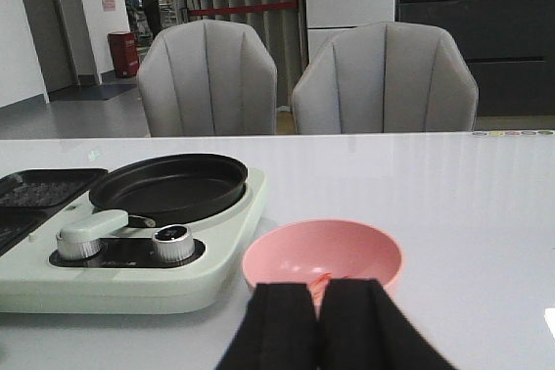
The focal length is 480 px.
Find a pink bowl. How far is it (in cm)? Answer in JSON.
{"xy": [300, 252], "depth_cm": 44.4}
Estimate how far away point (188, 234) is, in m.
0.405
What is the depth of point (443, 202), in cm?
62.0
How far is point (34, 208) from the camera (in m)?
0.516
